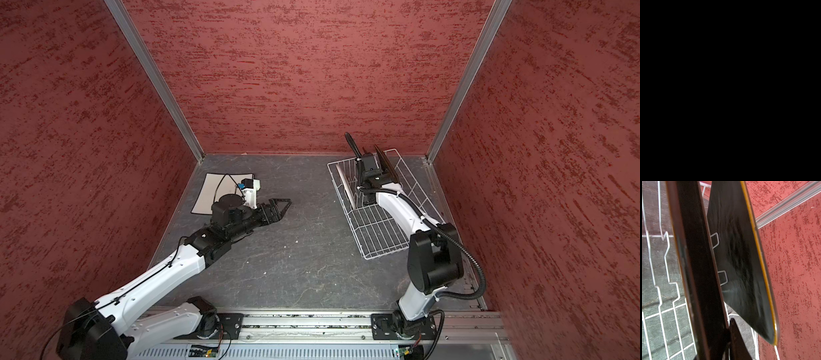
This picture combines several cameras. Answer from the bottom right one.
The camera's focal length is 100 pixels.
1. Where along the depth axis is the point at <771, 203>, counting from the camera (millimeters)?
about 406 millimeters
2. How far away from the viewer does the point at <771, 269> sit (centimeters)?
about 43.5 centimeters
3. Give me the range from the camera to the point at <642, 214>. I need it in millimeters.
about 202 millimeters
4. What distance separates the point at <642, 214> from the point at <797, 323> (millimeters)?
about 511 millimeters
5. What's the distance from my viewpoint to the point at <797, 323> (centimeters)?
about 34.9 centimeters
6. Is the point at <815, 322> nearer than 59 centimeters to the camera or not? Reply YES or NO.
YES
